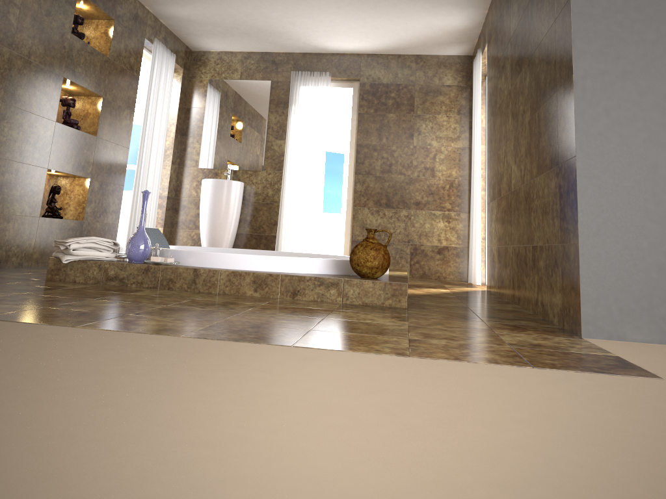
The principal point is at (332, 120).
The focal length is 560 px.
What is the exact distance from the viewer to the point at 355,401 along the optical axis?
3.56 feet

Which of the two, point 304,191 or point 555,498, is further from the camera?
point 304,191

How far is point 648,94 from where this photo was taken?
2351 mm

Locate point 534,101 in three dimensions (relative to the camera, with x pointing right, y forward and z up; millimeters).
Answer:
(1125, 3143, 108)

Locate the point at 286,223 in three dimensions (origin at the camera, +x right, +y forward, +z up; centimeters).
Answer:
(-51, 622, -114)

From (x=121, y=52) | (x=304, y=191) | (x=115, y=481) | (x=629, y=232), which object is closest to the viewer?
(x=115, y=481)

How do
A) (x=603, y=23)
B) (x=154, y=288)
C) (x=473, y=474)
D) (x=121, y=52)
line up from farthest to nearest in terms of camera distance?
(x=121, y=52)
(x=154, y=288)
(x=603, y=23)
(x=473, y=474)

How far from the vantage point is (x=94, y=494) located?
2.09ft

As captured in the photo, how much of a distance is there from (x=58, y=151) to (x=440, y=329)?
3356 millimetres

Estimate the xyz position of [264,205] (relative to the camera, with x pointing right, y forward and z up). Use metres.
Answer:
(-0.77, 6.33, -0.96)

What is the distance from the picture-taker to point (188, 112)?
6687 mm

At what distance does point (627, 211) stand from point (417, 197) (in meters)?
3.92

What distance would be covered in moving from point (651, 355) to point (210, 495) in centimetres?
175

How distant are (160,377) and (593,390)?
3.21ft

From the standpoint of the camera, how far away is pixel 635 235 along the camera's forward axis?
2.23 meters

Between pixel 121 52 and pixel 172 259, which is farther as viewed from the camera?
pixel 121 52

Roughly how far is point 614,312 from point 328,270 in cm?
156

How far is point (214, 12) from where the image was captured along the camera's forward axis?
566cm

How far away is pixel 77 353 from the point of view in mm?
1349

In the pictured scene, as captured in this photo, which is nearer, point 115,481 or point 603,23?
point 115,481

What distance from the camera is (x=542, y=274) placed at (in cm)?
283

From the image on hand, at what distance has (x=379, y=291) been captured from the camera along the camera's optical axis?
290 cm

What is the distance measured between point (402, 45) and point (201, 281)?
3.94m
